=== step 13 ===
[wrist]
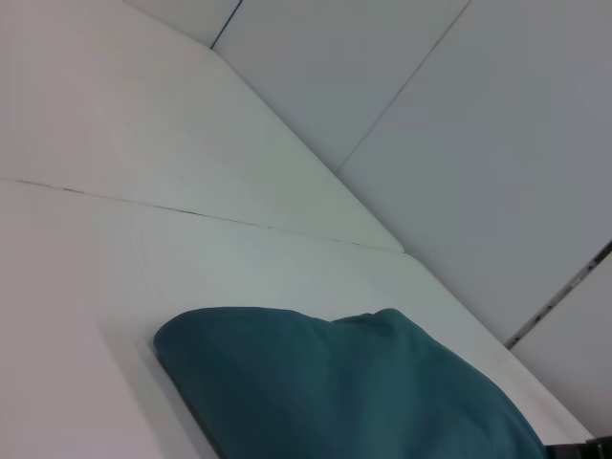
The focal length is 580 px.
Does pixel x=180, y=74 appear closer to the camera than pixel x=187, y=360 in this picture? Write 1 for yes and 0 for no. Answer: 0
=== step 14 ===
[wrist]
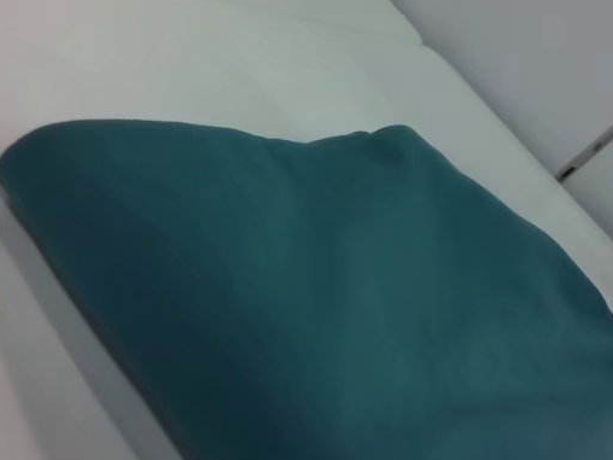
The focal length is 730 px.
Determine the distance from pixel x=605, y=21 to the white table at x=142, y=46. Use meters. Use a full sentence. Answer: The white table at x=142, y=46 lies at a distance from pixel x=605, y=21 of about 0.507 metres.
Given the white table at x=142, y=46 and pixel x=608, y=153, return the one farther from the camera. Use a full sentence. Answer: Between the white table at x=142, y=46 and pixel x=608, y=153, the greater distance from the camera belongs to pixel x=608, y=153.
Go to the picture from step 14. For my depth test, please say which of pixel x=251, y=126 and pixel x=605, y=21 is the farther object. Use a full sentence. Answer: Comparing how far pixel x=251, y=126 and pixel x=605, y=21 are from the camera, the farther is pixel x=605, y=21.
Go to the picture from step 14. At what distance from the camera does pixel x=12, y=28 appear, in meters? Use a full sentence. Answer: Relative to the camera, pixel x=12, y=28 sits at a depth of 0.307 metres.
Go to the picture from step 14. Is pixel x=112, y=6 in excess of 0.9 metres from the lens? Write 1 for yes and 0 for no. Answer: 0
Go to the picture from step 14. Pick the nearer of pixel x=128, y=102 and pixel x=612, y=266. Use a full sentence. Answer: Looking at pixel x=128, y=102 and pixel x=612, y=266, the camera sits closer to pixel x=128, y=102.
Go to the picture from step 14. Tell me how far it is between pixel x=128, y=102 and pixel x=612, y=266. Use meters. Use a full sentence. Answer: Pixel x=128, y=102 and pixel x=612, y=266 sit about 0.487 metres from each other.
